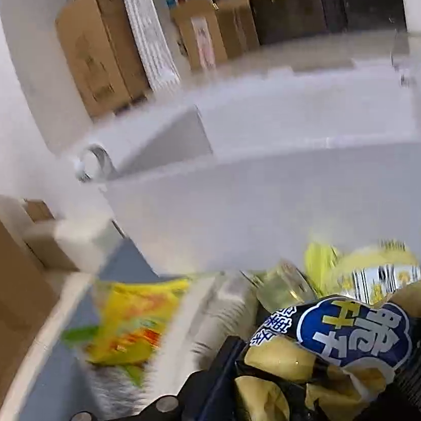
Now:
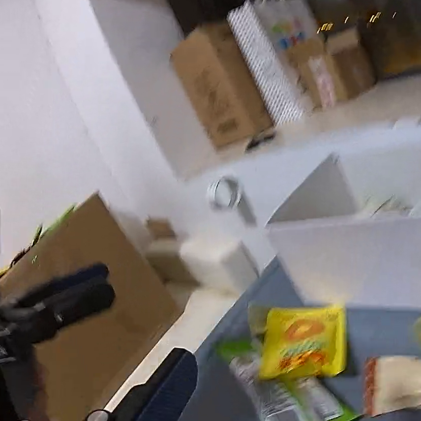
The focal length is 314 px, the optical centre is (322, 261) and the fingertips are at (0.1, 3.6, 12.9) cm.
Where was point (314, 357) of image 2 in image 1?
[148, 336]
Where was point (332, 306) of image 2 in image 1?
[185, 277]
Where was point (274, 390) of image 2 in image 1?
[112, 377]
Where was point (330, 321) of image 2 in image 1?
[175, 294]
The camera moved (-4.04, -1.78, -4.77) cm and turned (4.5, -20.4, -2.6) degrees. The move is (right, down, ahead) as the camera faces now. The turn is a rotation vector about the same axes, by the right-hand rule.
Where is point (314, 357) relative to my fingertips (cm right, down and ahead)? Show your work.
In image 1: (148, 336)
Lens distortion: too large to triangulate
Estimated depth ≈ 27.4 cm
Right of the camera ≈ -0.8 cm
Down from the camera ≈ 8.7 cm
Offset = (right, down, depth) - fingertips = (-0.8, 8.7, 27.4) - (0.1, 3.6, 12.9) = (-0.9, 5.1, 14.5) cm
Would the fingertips close on that exact spot? no
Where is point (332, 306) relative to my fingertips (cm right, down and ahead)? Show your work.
In image 1: (185, 277)
Lens distortion: too large to triangulate
Estimated depth ≈ 36.8 cm
Right of the camera = (x - centre x) × depth / focal length = (332 - 322) × 36.8 / 314 = 1.2 cm
Down from the camera = (y - centre y) × depth / focal length = (306 - 261) × 36.8 / 314 = 5.3 cm
Offset = (right, down, depth) - fingertips = (1.2, 5.3, 36.8) - (0.1, 3.6, 12.9) = (1.1, 1.7, 23.9) cm
Would the fingertips close on that exact spot? no
